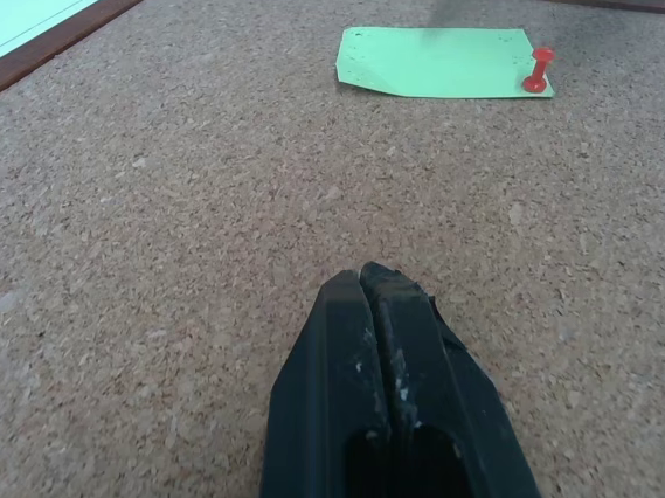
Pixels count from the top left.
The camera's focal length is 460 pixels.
camera to the red pushpin distance pls
Give it in centimeters. Return JSON.
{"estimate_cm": 15}
how far away is the spot at pixel (541, 460) from the camera in this shot
Give it in centimeters. Return JSON.
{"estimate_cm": 8}
